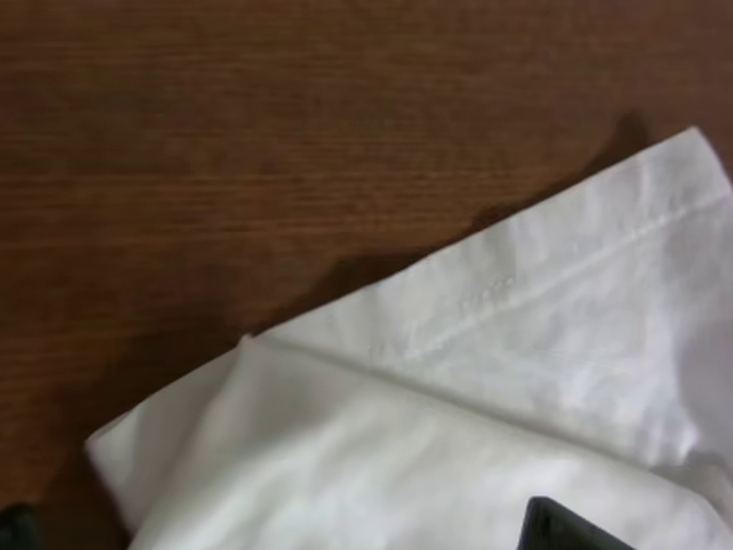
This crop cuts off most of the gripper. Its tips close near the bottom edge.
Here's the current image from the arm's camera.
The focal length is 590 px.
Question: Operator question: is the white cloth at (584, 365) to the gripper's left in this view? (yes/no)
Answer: no

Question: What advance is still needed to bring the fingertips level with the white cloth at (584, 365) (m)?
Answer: about 0.064 meters

